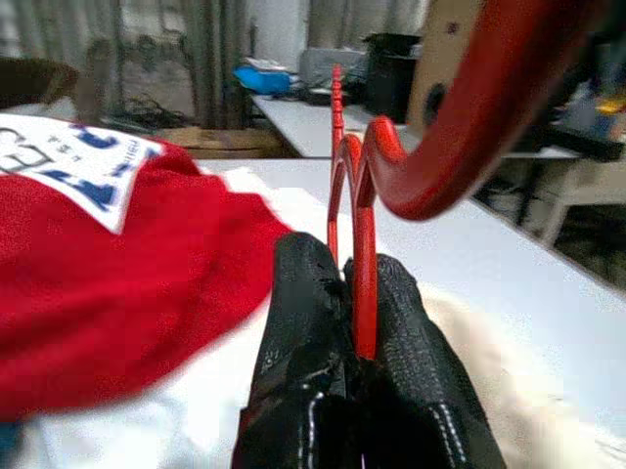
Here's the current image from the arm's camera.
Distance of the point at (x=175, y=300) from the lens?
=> Approx. 8.4 in.
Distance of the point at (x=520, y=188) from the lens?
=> Approx. 39.6 in.
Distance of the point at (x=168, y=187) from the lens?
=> Approx. 11.0 in.
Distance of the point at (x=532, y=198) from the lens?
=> Approx. 40.5 in.
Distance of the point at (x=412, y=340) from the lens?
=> Approx. 2.4 in.
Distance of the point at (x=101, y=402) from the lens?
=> Approx. 6.9 in.
